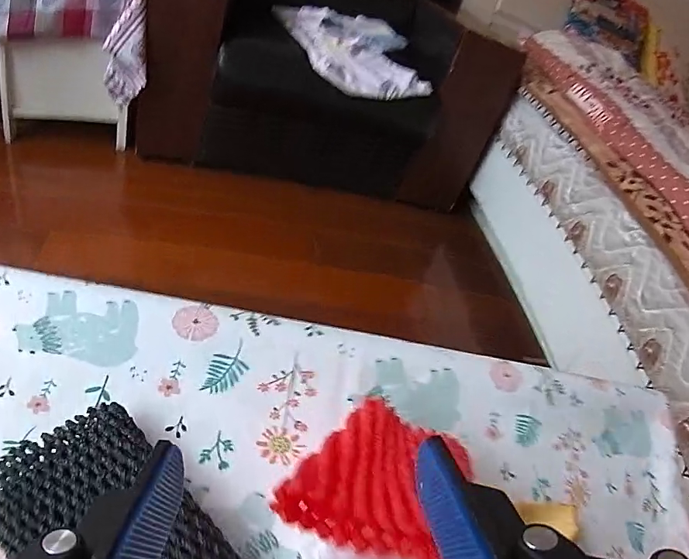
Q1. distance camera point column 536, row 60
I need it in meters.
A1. The depth is 1.208 m.

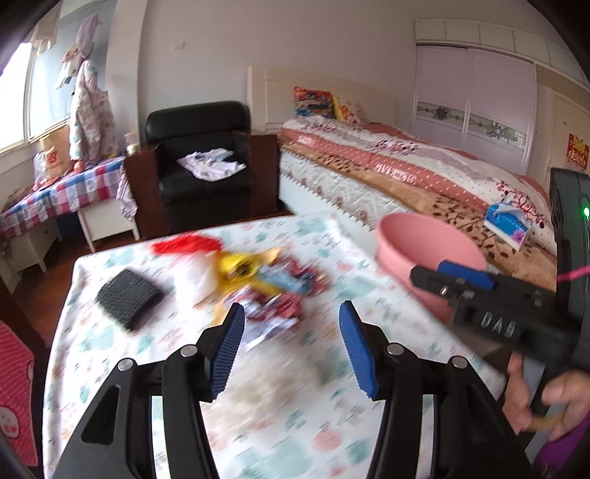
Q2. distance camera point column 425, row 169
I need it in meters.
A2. The depth is 0.627 m.

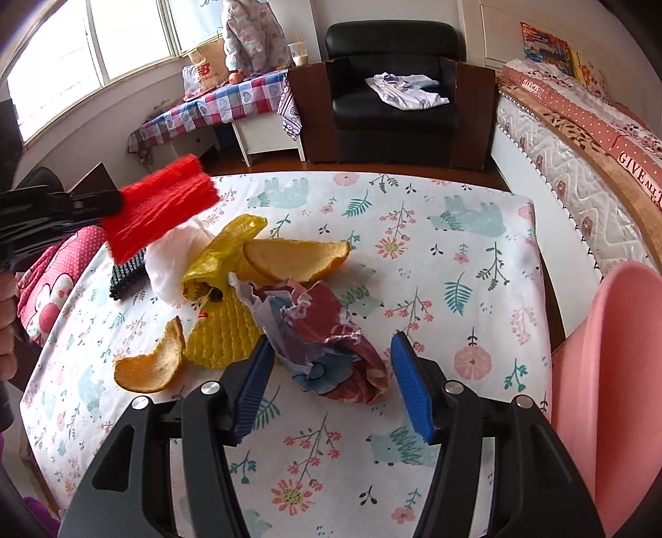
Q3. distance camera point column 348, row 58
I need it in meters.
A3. The depth is 1.086 m.

